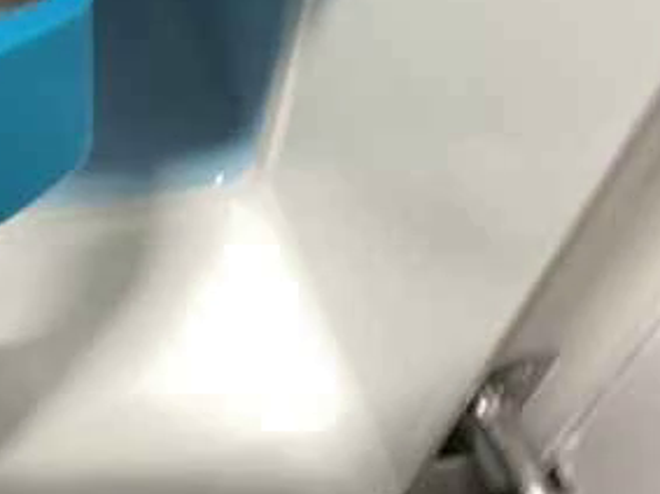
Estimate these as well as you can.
Using depth, how far is the spot at [330, 311] from the spot at [257, 71] in centimeters? Answer in JSON.
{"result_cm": 5.6}
Using depth, how far is the spot at [591, 215] from the spot at [654, 15] in centimeters? Answer in JSON.
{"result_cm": 2.9}
Using depth, how far is the spot at [87, 383] from the spot at [525, 369] in centimeters? Answer in JSON.
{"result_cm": 8.4}
How far back from the lens is the spot at [591, 215] in centimeters? Answer in JSON.
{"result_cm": 13.6}
How far does the camera sit from the spot at [87, 383] in centimeters? Answer in JSON.
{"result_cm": 19.8}
Would you say the spot at [525, 369] is behind the spot at [257, 50], depth-wise, from the camera's view? Answer in JSON.
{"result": false}
